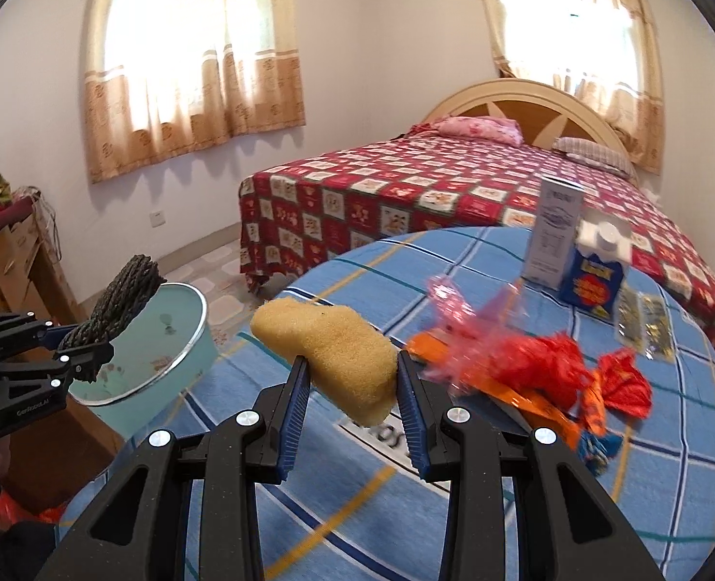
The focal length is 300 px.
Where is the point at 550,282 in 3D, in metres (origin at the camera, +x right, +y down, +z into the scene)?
(0.237, -0.010, 0.312)

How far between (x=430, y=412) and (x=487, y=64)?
2.736 metres

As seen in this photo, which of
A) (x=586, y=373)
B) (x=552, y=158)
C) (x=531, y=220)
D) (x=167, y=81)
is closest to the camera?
(x=586, y=373)

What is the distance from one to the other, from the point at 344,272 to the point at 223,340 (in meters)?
0.974

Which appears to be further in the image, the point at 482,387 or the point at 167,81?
the point at 167,81

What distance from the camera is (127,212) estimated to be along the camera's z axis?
1.270 metres

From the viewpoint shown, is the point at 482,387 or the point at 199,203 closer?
the point at 482,387

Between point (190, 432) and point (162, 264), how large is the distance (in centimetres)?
178.0

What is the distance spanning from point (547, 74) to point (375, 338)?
2650 millimetres

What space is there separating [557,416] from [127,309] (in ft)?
1.099

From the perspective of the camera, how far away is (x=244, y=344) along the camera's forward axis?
242 mm

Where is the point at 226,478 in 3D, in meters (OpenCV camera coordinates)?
(-0.028, 0.041, 0.051)

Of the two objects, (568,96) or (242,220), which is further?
(568,96)

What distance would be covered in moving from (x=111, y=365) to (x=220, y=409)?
11.85 inches

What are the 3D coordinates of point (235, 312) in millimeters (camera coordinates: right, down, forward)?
(-552, 99, 1276)

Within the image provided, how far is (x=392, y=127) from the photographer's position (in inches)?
101.40

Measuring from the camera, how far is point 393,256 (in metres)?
0.366

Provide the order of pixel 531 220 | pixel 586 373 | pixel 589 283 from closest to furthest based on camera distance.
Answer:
pixel 586 373
pixel 589 283
pixel 531 220

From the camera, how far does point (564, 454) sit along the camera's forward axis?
0.172 feet

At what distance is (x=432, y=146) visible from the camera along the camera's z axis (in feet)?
4.689

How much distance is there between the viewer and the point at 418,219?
65.5 centimetres

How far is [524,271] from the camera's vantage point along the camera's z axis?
331 mm

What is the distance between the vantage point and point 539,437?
2.38 inches
